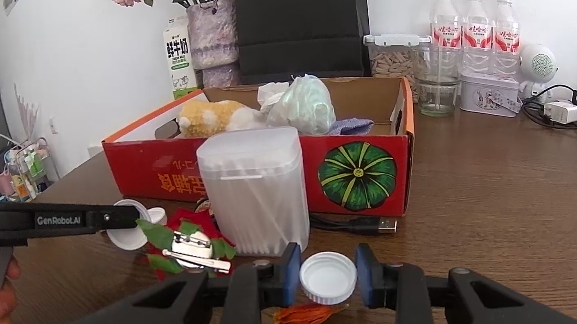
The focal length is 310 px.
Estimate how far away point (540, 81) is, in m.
0.475
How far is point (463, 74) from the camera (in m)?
0.470
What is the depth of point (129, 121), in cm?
91.2
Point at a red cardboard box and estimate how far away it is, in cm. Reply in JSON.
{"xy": [358, 175], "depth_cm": 22.8}
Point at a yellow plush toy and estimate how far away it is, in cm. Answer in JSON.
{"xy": [201, 118], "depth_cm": 35.3}
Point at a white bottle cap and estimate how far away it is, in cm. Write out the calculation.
Location: (328, 275)
Edges: (328, 251), (328, 305)
Span in the image = 305 - 251 = 54 px
True span ≈ 2.3 cm
Distance = focal length · true span / span in the image = 310 · 2.3 / 54 = 13.2 cm
